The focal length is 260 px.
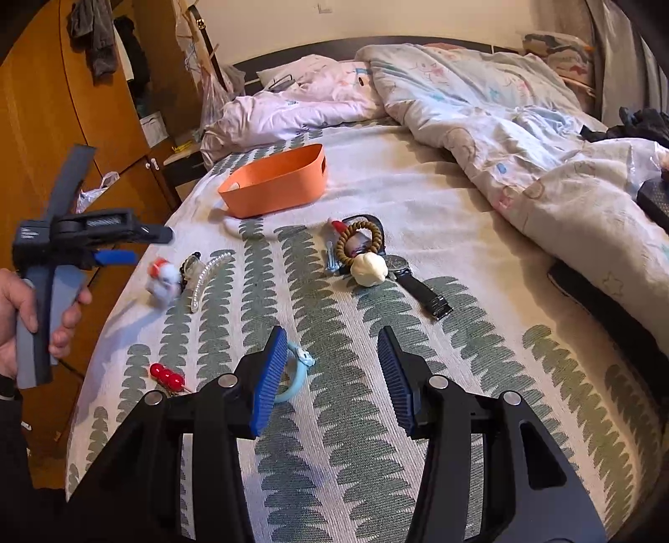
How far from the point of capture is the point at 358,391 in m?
0.184

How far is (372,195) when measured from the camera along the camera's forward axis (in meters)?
0.417

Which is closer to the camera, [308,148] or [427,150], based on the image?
[308,148]

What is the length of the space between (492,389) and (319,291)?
0.651 ft

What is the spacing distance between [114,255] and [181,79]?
1.683 meters

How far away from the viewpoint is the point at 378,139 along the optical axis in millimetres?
656

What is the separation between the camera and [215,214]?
486 mm

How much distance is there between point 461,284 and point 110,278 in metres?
1.205

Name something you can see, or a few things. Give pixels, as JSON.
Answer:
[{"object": "light blue bangle", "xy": [296, 379]}]

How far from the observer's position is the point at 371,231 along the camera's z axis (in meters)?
0.286

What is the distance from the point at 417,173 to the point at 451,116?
29.2 centimetres

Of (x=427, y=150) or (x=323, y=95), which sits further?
(x=323, y=95)

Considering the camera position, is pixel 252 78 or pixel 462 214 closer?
pixel 462 214

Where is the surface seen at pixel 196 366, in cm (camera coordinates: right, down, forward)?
(-14.8, 10.9, 24.6)

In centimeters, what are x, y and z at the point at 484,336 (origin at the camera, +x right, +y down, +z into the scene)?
(13.8, 6.1, 19.7)

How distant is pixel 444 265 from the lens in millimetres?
272

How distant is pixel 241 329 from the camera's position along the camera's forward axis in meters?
0.269

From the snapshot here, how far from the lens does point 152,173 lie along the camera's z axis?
4.222ft
